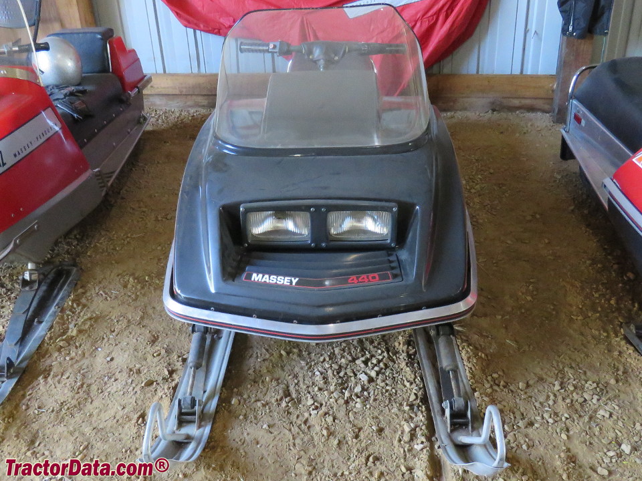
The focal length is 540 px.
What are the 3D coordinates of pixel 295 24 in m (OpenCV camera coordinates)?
(-0.11, -0.99, 2.45)

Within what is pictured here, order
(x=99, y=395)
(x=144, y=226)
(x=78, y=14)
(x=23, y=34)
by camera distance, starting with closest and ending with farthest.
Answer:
(x=99, y=395)
(x=23, y=34)
(x=144, y=226)
(x=78, y=14)

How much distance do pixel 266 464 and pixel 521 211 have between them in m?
2.22

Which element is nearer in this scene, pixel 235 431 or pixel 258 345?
pixel 235 431

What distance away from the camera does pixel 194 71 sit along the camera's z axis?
16.6 ft

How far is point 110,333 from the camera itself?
2.40 meters

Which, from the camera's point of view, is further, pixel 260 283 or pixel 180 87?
pixel 180 87

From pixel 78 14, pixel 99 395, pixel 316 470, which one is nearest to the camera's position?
pixel 316 470

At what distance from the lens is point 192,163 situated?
221cm

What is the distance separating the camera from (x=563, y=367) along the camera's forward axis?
2.12 m

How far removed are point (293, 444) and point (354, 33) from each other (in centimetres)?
179

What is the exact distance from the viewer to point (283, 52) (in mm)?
2449

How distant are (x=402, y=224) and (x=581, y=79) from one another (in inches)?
132

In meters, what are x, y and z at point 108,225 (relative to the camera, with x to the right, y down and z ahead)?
(-1.29, -0.09, 3.25)

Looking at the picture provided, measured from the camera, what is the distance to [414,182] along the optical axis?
1920 mm

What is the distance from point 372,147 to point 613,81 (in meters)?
1.74

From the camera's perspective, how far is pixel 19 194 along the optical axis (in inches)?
94.9

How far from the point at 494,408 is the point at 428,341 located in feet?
1.91

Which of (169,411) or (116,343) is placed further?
(116,343)

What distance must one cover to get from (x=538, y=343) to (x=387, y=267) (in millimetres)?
872

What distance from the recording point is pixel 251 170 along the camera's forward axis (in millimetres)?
1973

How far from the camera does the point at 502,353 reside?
2.19 meters

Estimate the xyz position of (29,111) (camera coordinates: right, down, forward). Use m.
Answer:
(-1.40, -0.62, 2.58)
